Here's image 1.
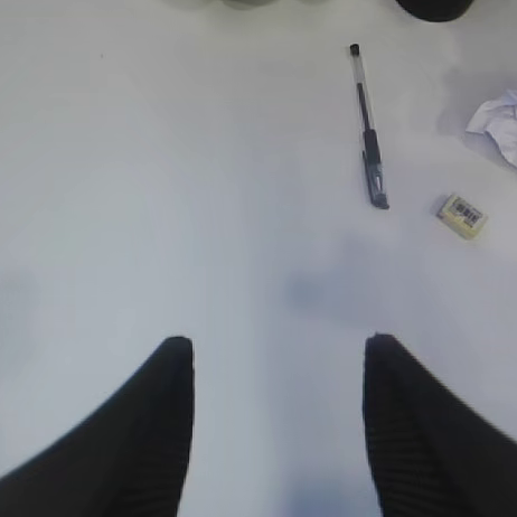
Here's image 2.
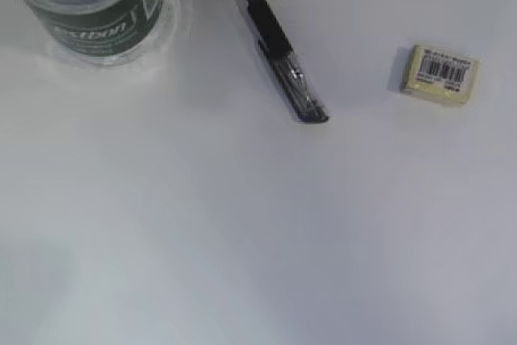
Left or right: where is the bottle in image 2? left
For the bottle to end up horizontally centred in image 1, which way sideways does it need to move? left
